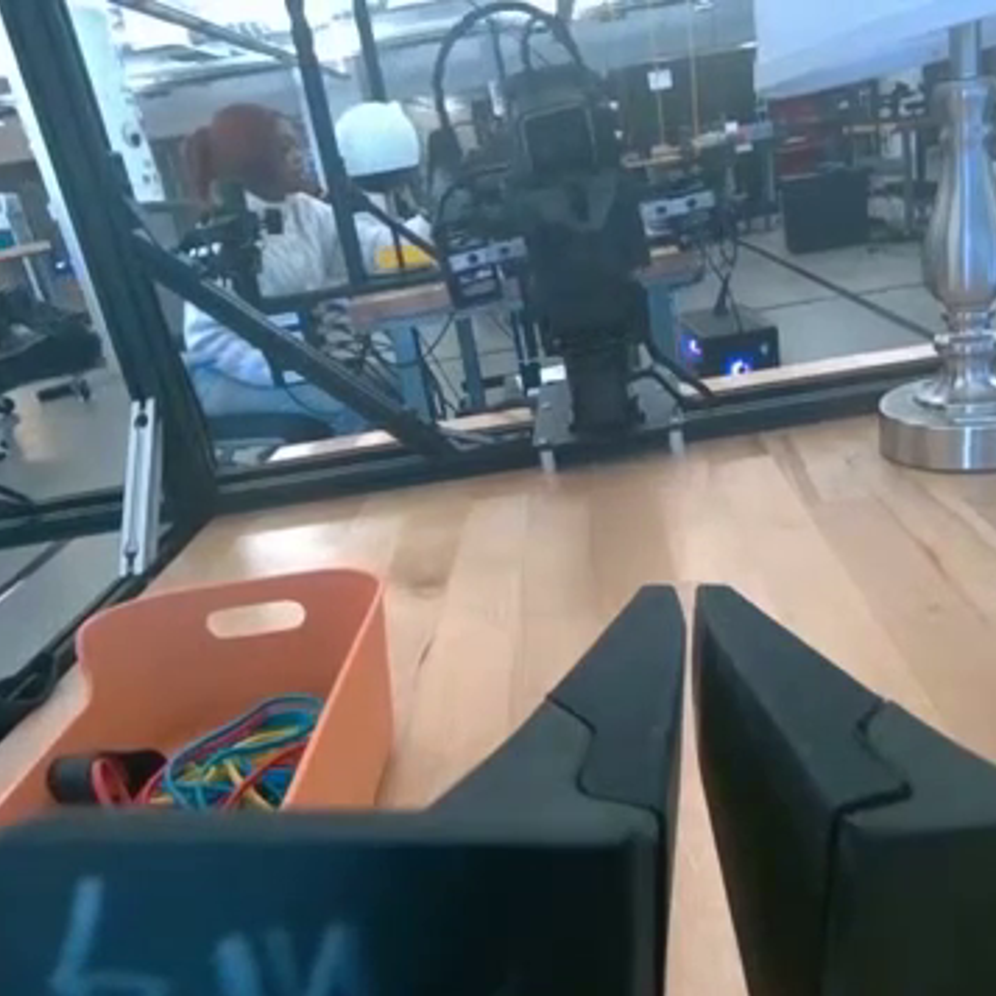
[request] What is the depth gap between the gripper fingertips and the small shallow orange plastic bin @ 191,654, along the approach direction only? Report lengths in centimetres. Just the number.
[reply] 26.1
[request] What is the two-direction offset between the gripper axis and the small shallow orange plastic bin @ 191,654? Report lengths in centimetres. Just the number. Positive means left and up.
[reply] 19.3, -15.3
